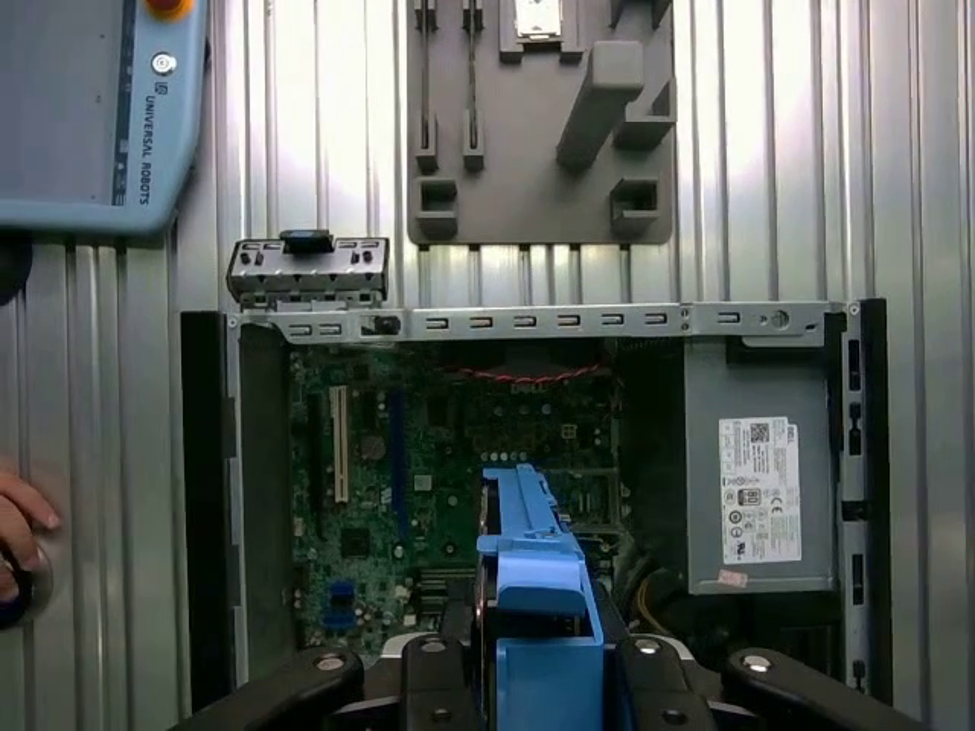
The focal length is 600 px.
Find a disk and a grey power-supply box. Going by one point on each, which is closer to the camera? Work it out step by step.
Disk: pixel (532, 609), depth ≈ 12.6 cm
Grey power-supply box: pixel (760, 482), depth ≈ 31.9 cm
Compare the depths: 12.6 < 31.9
Answer: disk
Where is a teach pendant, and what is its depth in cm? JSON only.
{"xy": [92, 107], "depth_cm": 44.0}
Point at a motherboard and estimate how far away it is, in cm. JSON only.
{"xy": [457, 459], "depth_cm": 45.9}
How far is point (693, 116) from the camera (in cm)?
47.7
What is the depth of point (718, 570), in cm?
31.9
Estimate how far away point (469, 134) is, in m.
0.446
